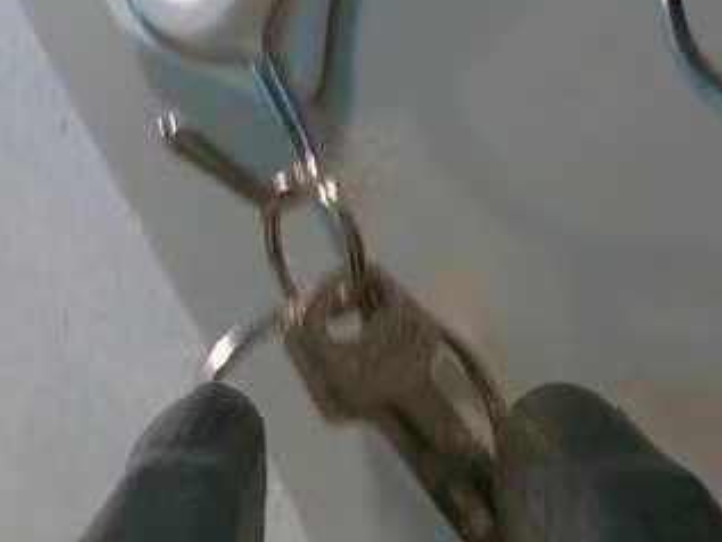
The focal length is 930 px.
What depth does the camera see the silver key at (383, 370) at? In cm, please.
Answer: 11.7cm.
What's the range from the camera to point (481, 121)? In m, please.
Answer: 0.107m.
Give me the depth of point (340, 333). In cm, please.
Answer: 11.8cm.
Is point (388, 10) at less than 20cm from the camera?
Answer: Yep.
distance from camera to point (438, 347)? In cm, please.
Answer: 11.6cm.
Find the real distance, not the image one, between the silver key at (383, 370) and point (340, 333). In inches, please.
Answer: 0.3in.
